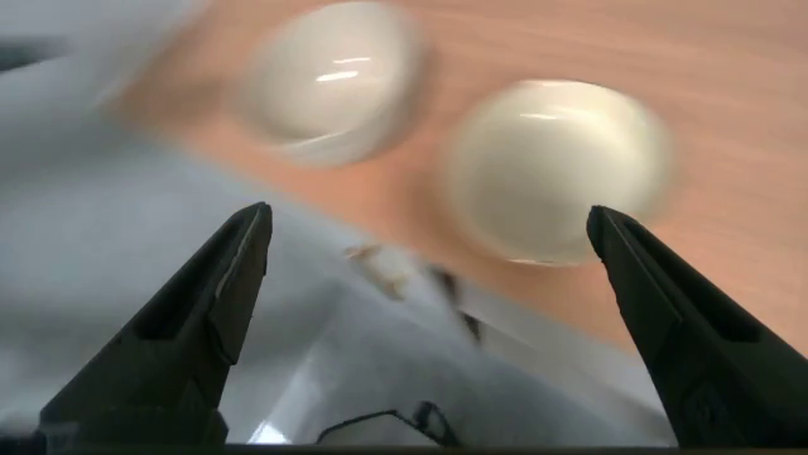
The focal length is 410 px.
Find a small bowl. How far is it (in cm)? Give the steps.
Pixel: (559, 149)
Edges: (443, 173), (671, 173)
Size in pixels = 671 - 443 = 228 px
True size ~ 15.4 cm
Distance = focal length * true size / size in pixels = 410 * 15.4 / 228 = 27.7 cm
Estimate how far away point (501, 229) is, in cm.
28.3
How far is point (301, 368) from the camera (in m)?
1.088
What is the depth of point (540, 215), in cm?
28.0
